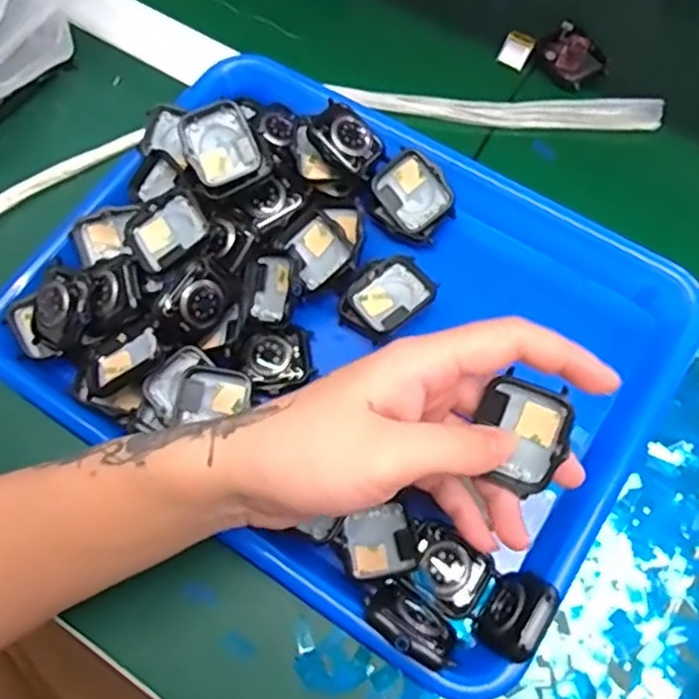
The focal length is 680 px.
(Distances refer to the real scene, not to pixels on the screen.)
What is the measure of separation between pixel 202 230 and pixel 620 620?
28.9 cm

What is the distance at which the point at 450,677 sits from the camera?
0.992 ft

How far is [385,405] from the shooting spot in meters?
0.25

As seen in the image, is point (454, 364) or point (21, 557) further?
point (21, 557)

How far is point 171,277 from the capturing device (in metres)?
0.35

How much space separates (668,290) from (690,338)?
2.9 cm

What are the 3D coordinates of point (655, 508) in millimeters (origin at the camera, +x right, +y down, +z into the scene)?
(157, 82, 348)

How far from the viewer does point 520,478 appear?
0.925 feet

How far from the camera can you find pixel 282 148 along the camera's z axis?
41.3 centimetres

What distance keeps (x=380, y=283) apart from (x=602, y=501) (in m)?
0.16

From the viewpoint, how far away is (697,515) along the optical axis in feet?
1.14

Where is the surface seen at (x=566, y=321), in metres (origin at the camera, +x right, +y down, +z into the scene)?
(0.125, -0.016, 0.393)

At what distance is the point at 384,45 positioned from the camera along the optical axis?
63.35 inches

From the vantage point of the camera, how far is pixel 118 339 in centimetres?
36.6

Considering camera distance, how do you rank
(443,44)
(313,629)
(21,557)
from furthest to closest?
(443,44) > (313,629) > (21,557)

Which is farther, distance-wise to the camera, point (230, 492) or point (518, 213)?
point (518, 213)

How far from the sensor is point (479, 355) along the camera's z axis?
26.0cm

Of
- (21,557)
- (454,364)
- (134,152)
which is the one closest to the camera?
(454,364)

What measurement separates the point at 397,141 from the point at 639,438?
0.701ft

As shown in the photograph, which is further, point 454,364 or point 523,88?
point 523,88

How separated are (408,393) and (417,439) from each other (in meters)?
0.02

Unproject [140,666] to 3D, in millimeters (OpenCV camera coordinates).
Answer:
(-101, 153, 331)

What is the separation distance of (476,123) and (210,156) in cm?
17.6
